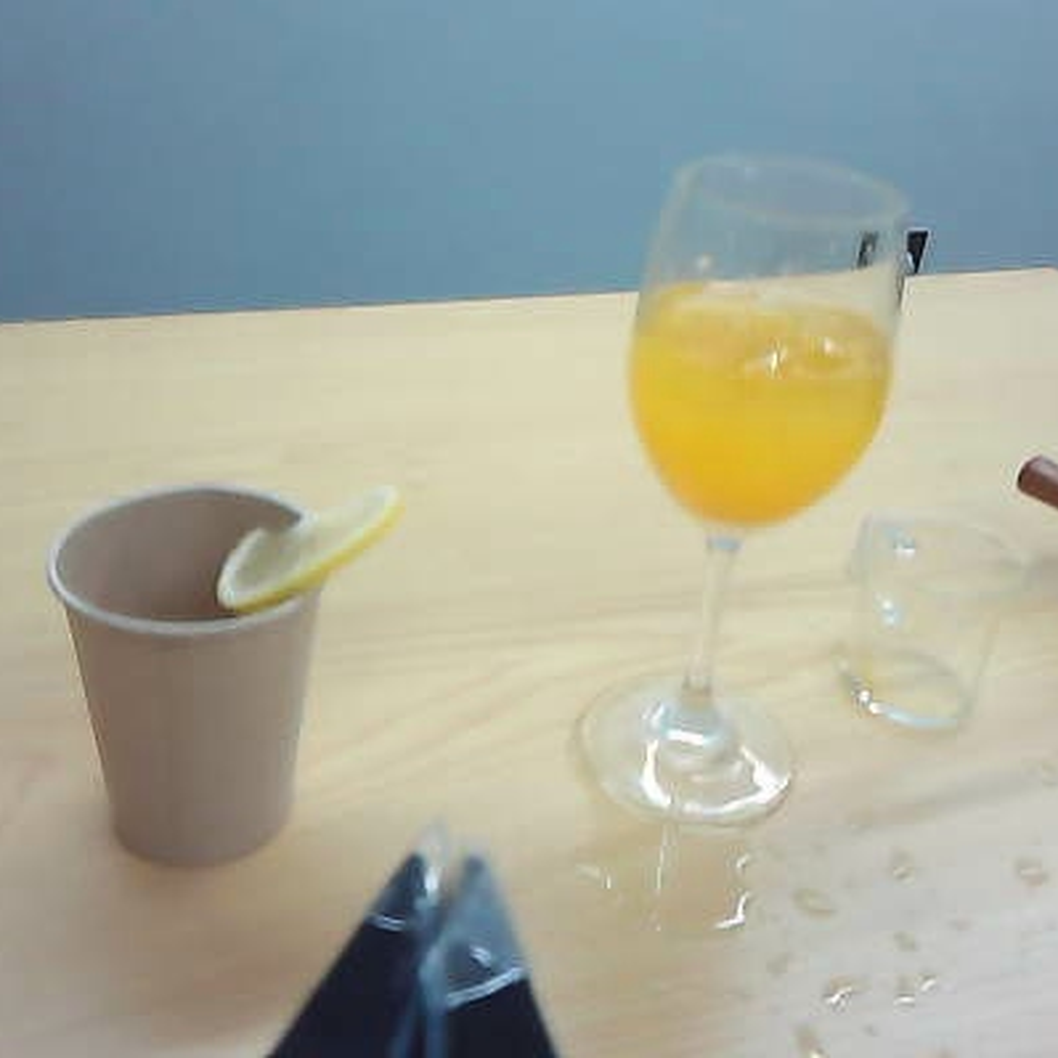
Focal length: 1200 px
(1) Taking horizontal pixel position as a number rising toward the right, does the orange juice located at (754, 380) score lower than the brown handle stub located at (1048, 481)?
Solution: yes
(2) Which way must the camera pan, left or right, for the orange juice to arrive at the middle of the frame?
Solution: right
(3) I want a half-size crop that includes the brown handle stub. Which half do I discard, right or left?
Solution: left
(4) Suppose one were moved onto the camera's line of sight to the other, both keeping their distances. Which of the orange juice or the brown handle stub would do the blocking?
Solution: the orange juice
